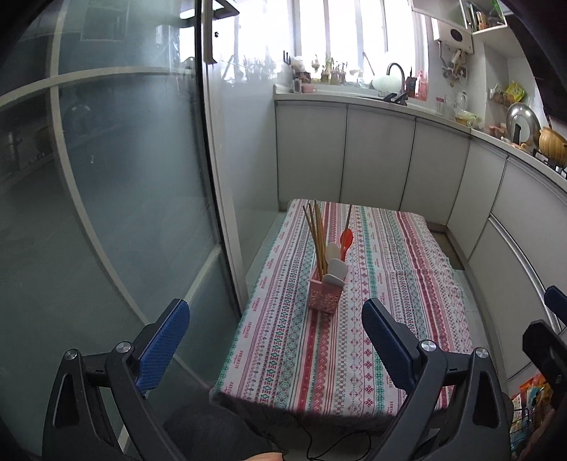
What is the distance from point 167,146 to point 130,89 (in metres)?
0.112

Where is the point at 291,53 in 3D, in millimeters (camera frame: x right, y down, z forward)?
(113, -1429, 1220)

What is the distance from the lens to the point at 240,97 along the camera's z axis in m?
0.682

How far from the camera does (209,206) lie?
42.3 centimetres

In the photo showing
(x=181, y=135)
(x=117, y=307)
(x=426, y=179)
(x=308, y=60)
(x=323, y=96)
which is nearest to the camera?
(x=117, y=307)

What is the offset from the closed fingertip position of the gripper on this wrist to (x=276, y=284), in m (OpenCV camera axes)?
(-0.001, 0.081, 0.422)

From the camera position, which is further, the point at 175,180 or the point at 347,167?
the point at 347,167

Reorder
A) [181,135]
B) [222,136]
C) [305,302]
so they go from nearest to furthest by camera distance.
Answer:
1. [181,135]
2. [222,136]
3. [305,302]

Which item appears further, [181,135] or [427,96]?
[427,96]

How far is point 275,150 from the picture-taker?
1.209 metres

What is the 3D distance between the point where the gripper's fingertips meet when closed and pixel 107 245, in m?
0.200

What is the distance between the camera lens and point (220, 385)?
0.344m

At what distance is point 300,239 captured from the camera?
0.715 m

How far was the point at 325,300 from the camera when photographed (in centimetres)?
45.4

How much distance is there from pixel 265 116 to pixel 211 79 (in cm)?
73.7

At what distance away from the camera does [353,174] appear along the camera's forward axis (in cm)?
120.8

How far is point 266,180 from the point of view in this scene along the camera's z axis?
115.1 centimetres

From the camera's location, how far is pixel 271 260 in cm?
62.3

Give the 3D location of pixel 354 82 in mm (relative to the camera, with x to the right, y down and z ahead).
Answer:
(619, -1249, 1320)

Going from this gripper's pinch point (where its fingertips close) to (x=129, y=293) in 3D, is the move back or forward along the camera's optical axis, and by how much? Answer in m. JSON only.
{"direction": "forward", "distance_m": 0.091}

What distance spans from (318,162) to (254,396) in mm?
1204

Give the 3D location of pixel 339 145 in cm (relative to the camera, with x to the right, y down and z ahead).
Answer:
(35.8, -53.6, 112.9)

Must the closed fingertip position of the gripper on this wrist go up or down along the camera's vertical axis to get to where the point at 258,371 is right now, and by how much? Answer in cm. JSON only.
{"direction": "down", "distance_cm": 22.5}

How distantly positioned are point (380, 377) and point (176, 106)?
60.9 centimetres

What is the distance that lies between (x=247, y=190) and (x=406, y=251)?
67.3cm

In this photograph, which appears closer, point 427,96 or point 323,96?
point 323,96

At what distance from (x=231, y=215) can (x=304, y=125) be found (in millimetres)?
891
